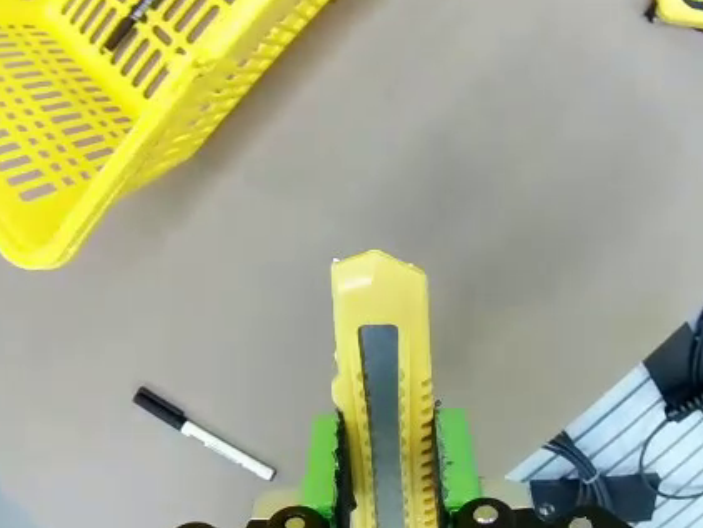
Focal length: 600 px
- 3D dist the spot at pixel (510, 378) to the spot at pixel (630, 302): 10.7 centimetres
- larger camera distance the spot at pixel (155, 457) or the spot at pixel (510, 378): The spot at pixel (155, 457)
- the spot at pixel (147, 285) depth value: 46.9 centimetres
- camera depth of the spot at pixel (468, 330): 43.6 centimetres
